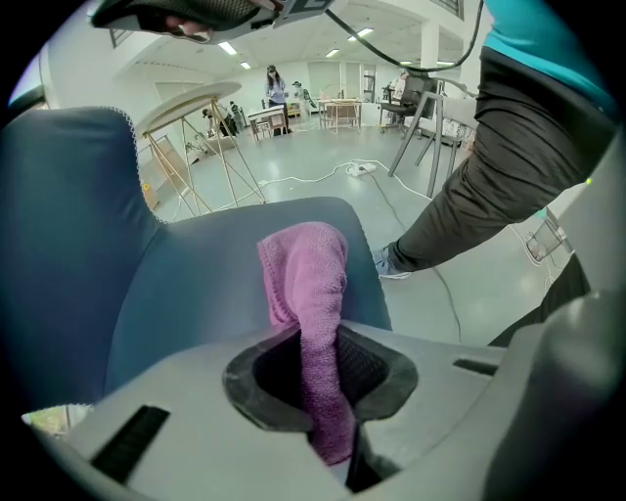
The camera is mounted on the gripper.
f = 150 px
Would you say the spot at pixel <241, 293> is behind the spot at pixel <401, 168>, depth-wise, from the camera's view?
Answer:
No
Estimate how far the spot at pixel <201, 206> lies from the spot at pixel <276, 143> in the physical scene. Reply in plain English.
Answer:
It's about 56.5 in.
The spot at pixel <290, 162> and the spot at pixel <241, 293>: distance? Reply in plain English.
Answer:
57.0 in
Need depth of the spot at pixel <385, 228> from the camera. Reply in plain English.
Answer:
Somewhere near 28.1 in.
